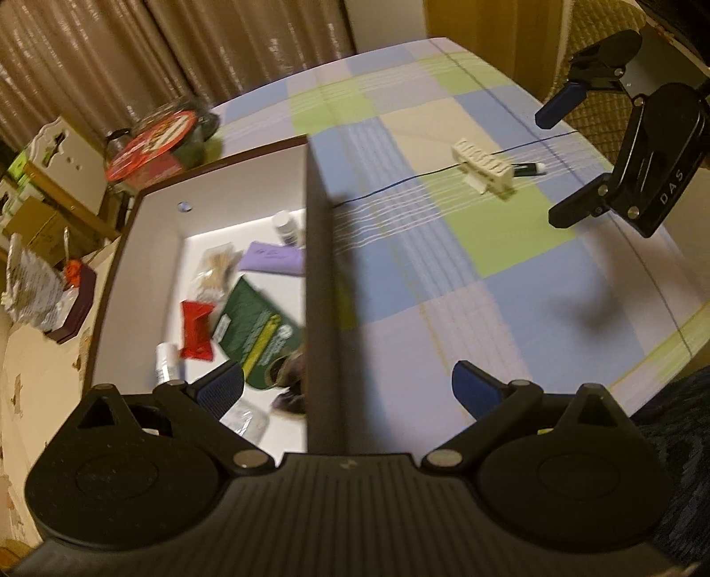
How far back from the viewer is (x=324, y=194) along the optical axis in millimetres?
382

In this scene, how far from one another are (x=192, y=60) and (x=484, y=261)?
62.02 inches

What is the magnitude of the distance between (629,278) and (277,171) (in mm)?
451

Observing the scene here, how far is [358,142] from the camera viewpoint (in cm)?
48.5

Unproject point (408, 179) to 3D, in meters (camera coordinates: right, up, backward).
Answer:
(0.080, 0.142, -0.426)

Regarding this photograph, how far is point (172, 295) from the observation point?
1.352 feet

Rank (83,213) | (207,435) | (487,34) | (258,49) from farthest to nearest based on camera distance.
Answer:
1. (258,49)
2. (83,213)
3. (487,34)
4. (207,435)

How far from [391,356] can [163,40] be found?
1616 millimetres

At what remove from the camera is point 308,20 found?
45.99 inches

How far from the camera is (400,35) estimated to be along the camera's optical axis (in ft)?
2.70

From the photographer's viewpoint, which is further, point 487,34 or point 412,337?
point 487,34

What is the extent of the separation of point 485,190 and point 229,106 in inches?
23.35

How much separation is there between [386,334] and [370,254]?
9.9cm

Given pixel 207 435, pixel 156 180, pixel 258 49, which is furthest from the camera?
pixel 258 49

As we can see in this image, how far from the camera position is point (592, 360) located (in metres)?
0.27

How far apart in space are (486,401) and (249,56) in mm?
1725

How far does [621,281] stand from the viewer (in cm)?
29.2

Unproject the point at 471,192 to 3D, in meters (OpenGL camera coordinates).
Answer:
(0.158, 0.119, -0.396)

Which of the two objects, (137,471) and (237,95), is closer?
(137,471)

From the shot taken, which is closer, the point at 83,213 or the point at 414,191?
the point at 414,191

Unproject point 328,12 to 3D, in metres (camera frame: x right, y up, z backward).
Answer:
(-0.098, 1.257, -1.141)

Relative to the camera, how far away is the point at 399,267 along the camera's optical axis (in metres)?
0.36

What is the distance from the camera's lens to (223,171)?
0.36 metres
